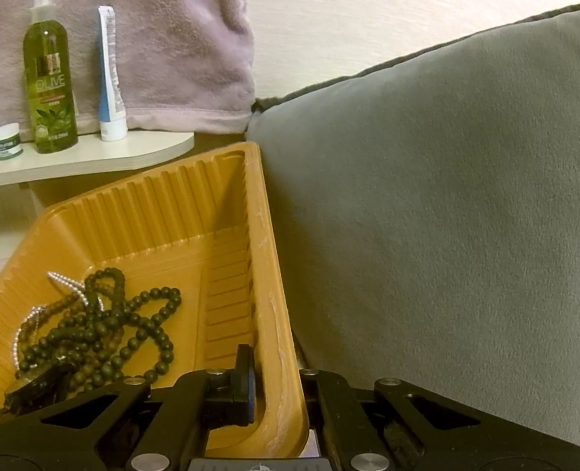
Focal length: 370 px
1. Is the distance from the camera to the grey cushion at (460, 194) smaller than the distance from the camera to the green bottle at (49, 89)? Write 1 for yes and 0 for no.
1
2. Using depth, how far is the shelf at (60, 167) from the orange tray at (179, 199) in centimeters?
approximately 12.0 cm
3. Find which of the spot at (264, 299) and the pink towel at (85, 9) lies farther from the camera.
the pink towel at (85, 9)
4. Which is nearer to us in this shot, the shelf at (60, 167) or the spot at (192, 300)?
the spot at (192, 300)
